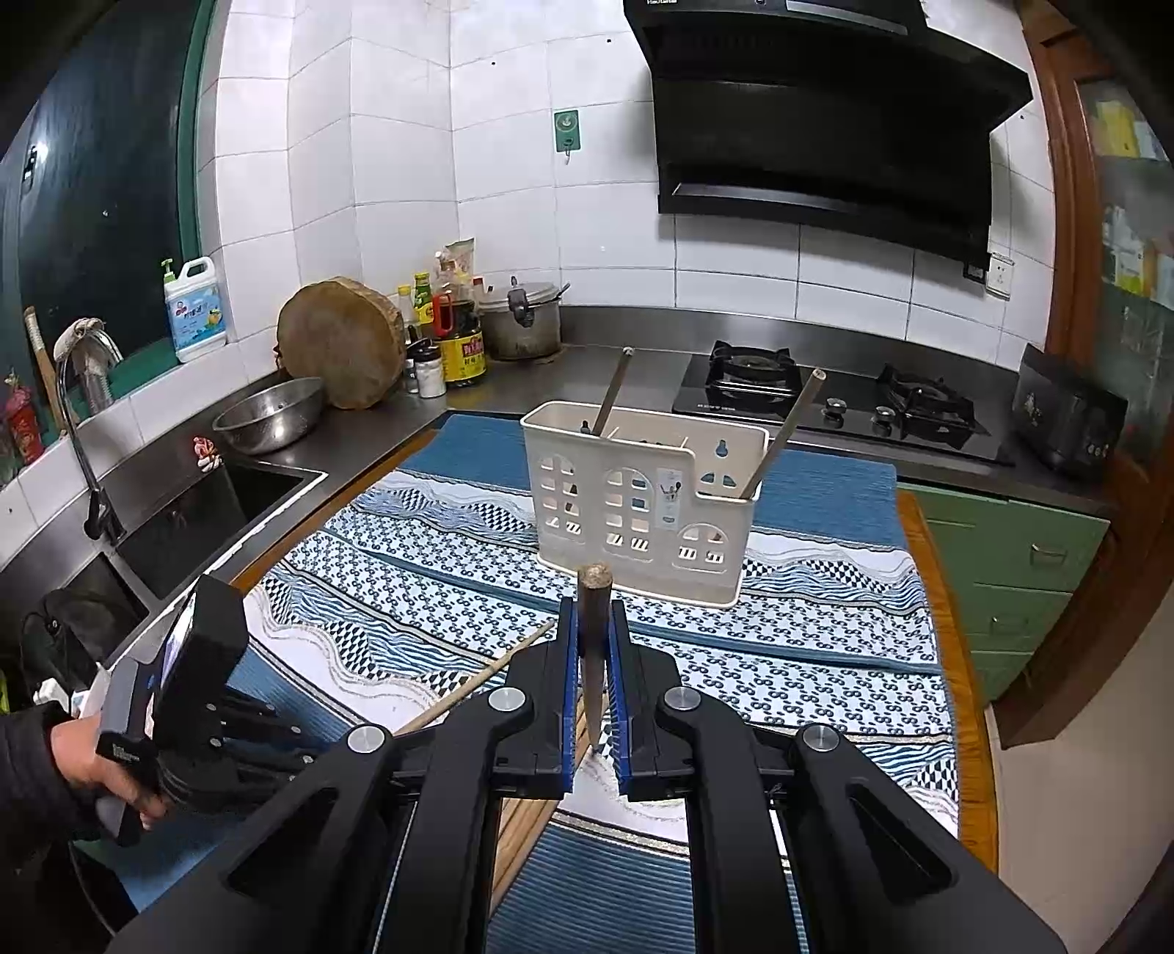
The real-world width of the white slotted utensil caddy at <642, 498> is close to 18.5 cm.
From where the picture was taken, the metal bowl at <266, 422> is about 71.8 cm away.
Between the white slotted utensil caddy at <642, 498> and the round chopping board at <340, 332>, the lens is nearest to the white slotted utensil caddy.
